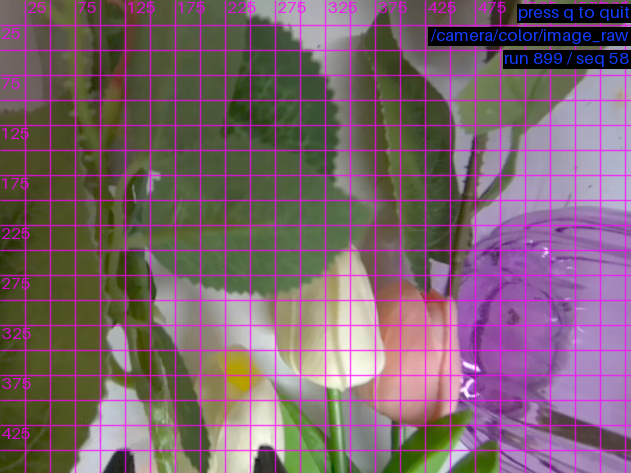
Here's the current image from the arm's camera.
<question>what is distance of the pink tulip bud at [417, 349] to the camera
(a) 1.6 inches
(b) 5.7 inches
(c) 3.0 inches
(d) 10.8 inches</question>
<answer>b</answer>
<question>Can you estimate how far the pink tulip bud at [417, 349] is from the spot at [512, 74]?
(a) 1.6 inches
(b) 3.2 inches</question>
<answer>b</answer>
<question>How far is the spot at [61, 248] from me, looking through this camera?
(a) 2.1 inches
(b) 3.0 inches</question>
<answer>b</answer>
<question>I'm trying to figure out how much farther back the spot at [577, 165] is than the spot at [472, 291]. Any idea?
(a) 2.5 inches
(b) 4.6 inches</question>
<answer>a</answer>
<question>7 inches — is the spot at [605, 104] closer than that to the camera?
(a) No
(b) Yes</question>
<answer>a</answer>
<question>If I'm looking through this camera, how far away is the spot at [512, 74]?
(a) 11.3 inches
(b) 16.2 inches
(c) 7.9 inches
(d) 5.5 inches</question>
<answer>d</answer>
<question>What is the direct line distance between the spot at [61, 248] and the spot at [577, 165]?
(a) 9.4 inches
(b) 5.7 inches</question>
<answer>a</answer>
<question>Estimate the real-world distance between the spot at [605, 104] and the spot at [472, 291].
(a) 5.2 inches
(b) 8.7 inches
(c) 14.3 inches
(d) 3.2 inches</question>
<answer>a</answer>
